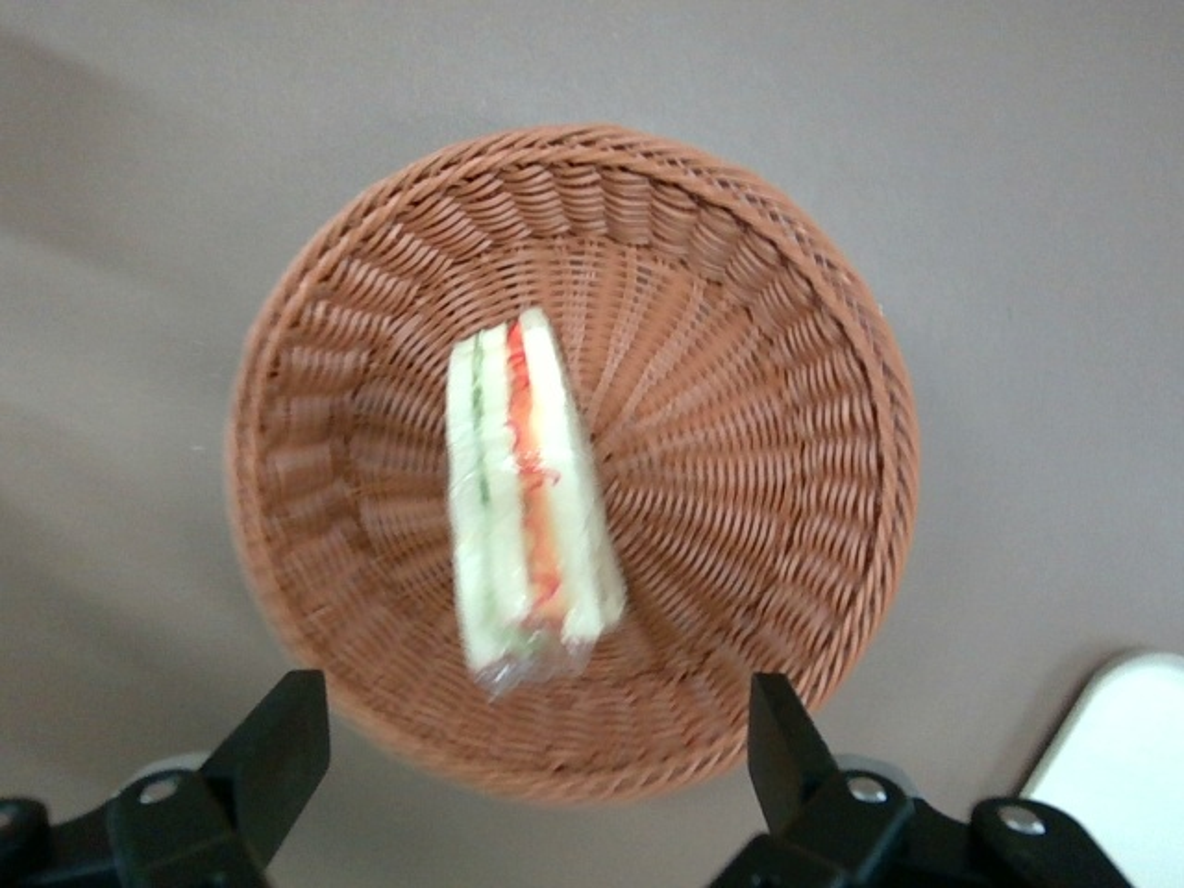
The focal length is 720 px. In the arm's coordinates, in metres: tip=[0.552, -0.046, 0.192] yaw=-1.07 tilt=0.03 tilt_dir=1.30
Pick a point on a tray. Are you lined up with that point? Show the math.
Tray: pixel (1129, 740)
Going straight down, the gripper lands at: (565, 574)
Error right in the image ~ 0.283 m
Error up in the image ~ -0.129 m
Image right, in the arm's axes = (cos(yaw), sin(yaw)) = (cos(-1.07), sin(-1.07)) = (0.480, -0.877)
Image up, in the arm's axes = (-sin(yaw), cos(yaw)) = (0.877, 0.480)
Move = error right * image right + error up * image up = 0.283 * (0.480, -0.877) + (-0.129) * (0.877, 0.480) = (0.023, -0.310) m
Goal = tip + move = (0.552, -0.046) + (0.023, -0.310) = (0.575, -0.356) m
Distance to move = sqrt(0.023**2 + (-0.310)**2) = 0.311 m
Lined up (within 0.02 m)? 0.311 >= 0.02, so no
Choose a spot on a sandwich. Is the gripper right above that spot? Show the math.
Sandwich: pixel (528, 500)
Going straight down, the gripper lands at: (565, 574)
Error right in the image ~ -0.014 m
Error up in the image ~ 0.022 m
Image right, in the arm's axes = (cos(yaw), sin(yaw)) = (cos(-1.07), sin(-1.07)) = (0.480, -0.877)
Image up, in the arm's axes = (-sin(yaw), cos(yaw)) = (0.877, 0.480)
Move = error right * image right + error up * image up = -0.014 * (0.480, -0.877) + 0.022 * (0.877, 0.480) = (0.013, 0.023) m
Goal = tip + move = (0.552, -0.046) + (0.013, 0.023) = (0.565, -0.023) m
Distance to move = sqrt(0.013**2 + 0.023**2) = 0.026 m
Lined up (within 0.02 m)? 0.026 >= 0.02, so no
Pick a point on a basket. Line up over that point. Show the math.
Basket: pixel (777, 426)
Going straight down, the gripper lands at: (565, 574)
Error right in the image ~ 0.094 m
Error up in the image ~ 0.039 m
Image right, in the arm's axes = (cos(yaw), sin(yaw)) = (cos(-1.07), sin(-1.07)) = (0.480, -0.877)
Image up, in the arm's axes = (-sin(yaw), cos(yaw)) = (0.877, 0.480)
Move = error right * image right + error up * image up = 0.094 * (0.480, -0.877) + 0.039 * (0.877, 0.480) = (0.079, -0.064) m
Goal = tip + move = (0.552, -0.046) + (0.079, -0.064) = (0.631, -0.110) m
Distance to move = sqrt(0.079**2 + (-0.064)**2) = 0.102 m
Lined up to begin with (within 0.02 m)? 0.102 >= 0.02, so no
